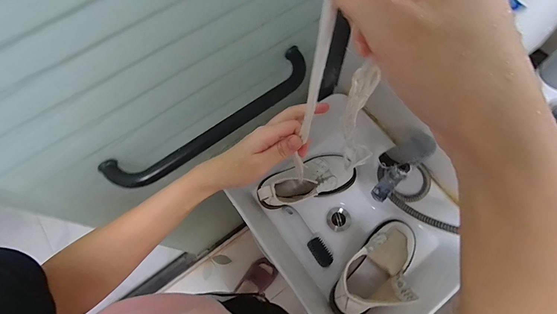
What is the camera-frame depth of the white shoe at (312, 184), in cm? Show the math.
Edges: (257, 195), (355, 169)
True size across the line of sight ≈ 22.8 cm
Apparent size = √((355 - 257)² + (195 - 169)²) = 101 px
Focal length ≈ 300 px
Depth = focal length × true size / apparent size = 300 × 22.8 / 101 = 67.7 cm
